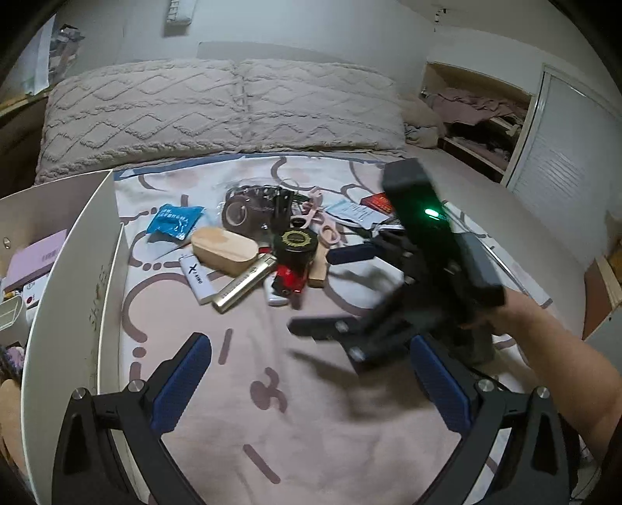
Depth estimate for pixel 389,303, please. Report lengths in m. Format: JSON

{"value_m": 0.16}

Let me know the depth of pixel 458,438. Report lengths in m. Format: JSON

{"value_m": 0.14}

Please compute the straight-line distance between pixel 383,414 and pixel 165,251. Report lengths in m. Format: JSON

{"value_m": 0.29}

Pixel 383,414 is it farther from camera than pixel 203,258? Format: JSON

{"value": false}

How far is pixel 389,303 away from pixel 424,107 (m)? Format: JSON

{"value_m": 1.43}

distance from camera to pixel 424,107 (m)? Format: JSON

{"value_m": 1.04}

